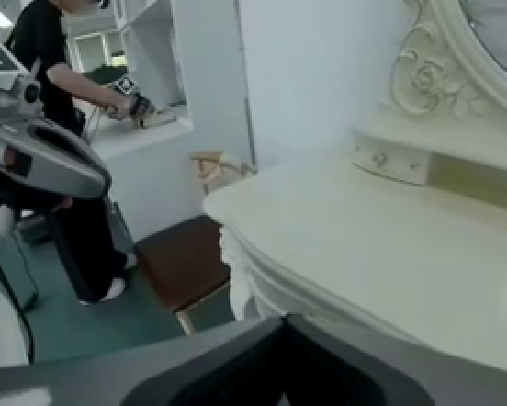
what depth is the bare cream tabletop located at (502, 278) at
24.9 cm.
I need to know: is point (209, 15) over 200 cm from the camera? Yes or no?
No.
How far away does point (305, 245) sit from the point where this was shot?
37.7 cm.
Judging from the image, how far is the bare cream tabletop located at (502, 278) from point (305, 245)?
27.1 cm.
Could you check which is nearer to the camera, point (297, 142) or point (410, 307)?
Point (410, 307).
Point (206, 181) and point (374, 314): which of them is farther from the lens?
Point (206, 181).
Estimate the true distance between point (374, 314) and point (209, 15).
103.5 cm.
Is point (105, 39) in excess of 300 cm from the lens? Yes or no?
Yes.
